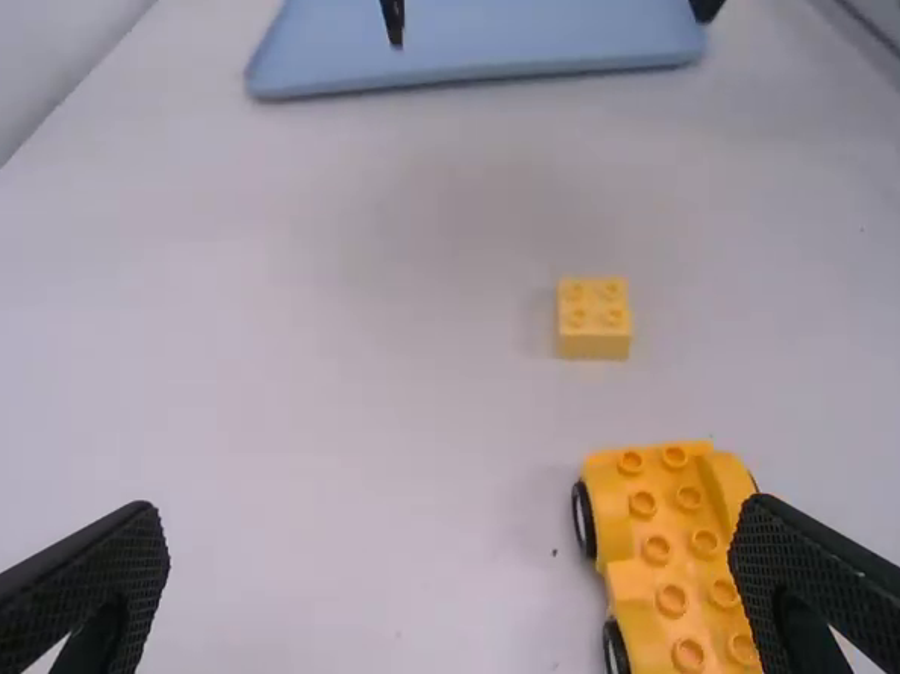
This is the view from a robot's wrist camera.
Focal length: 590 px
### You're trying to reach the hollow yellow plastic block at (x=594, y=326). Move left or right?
right

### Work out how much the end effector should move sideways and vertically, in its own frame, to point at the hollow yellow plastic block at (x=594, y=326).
6.6 cm right and 5.0 cm down

